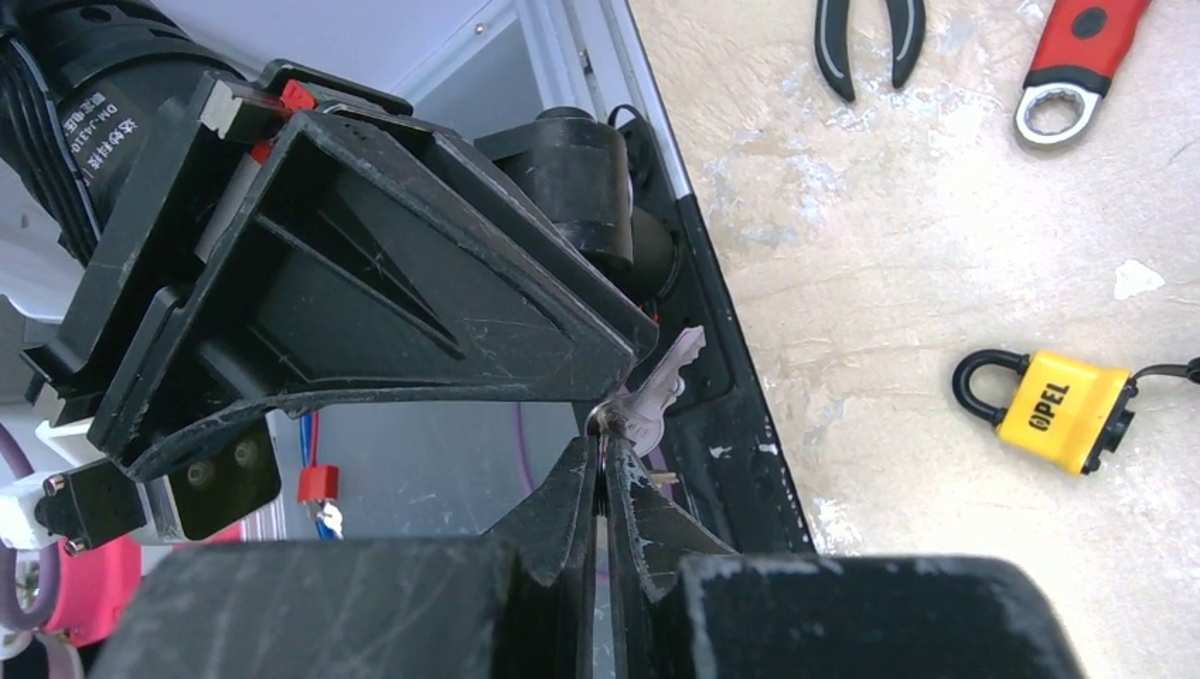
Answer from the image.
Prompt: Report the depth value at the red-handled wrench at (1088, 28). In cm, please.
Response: 27.8cm

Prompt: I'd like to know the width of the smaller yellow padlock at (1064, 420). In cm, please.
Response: 4.4cm

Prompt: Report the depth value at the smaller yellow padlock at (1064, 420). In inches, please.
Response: 10.1in

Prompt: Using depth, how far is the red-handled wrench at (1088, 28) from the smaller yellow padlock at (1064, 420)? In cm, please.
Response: 18.0cm

